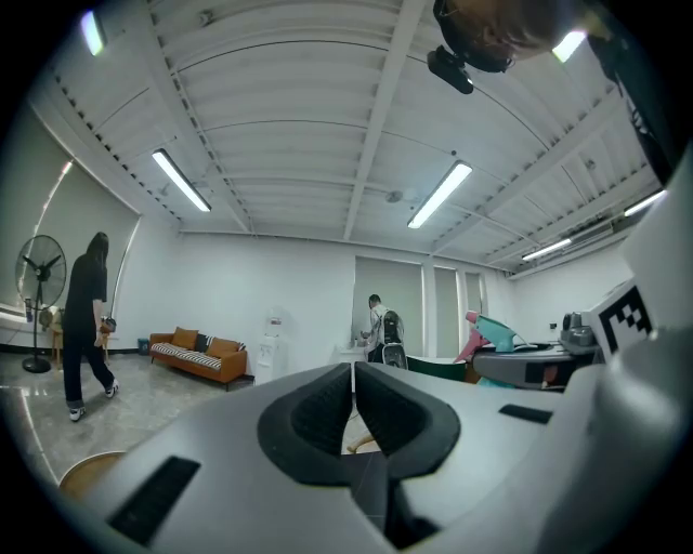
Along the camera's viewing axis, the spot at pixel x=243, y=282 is 2.6 meters out.
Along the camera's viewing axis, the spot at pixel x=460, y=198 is 1.8 meters out.
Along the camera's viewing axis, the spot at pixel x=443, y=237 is 2.8 meters out.
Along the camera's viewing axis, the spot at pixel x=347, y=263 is 3.0 meters out.
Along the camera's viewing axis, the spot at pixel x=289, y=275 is 2.8 meters out.
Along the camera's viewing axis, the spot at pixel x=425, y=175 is 1.6 meters out.
